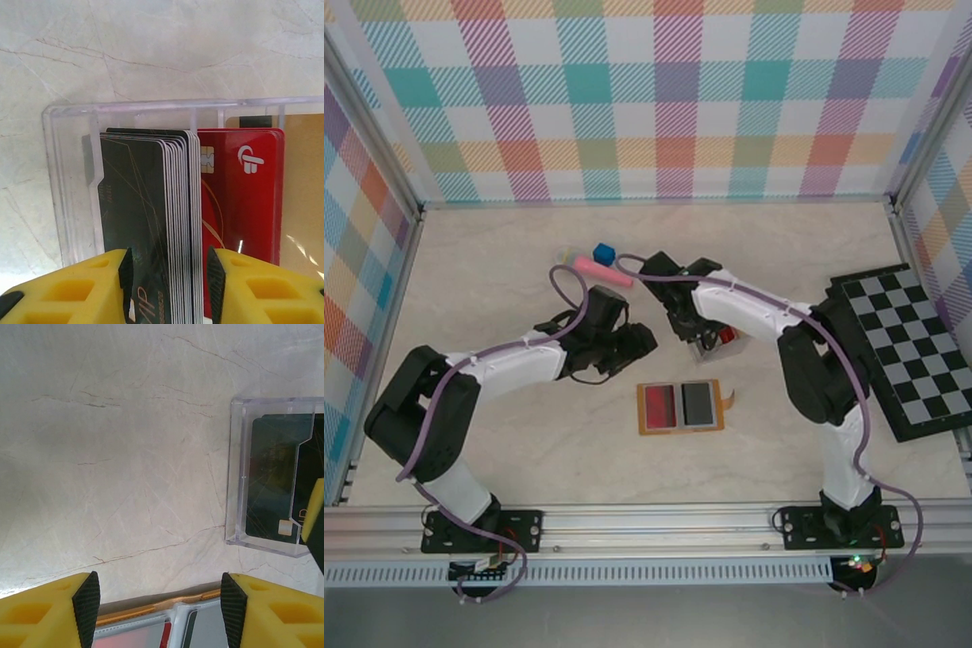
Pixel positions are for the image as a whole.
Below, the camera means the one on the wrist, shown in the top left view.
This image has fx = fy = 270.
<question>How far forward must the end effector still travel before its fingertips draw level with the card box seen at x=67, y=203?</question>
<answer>In the gripper's forward direction, the gap from the tips to the card box seen at x=67, y=203 measures 4.1 centimeters.</answer>
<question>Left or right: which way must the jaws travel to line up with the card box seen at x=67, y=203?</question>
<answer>Relative to the gripper, the card box seen at x=67, y=203 is on the left.</answer>
